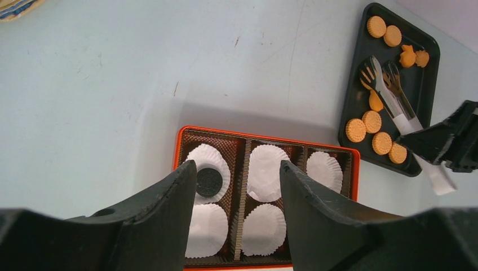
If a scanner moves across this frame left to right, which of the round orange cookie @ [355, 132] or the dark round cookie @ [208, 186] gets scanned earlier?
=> the dark round cookie
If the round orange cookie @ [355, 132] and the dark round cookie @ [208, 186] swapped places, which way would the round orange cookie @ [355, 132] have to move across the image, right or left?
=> left
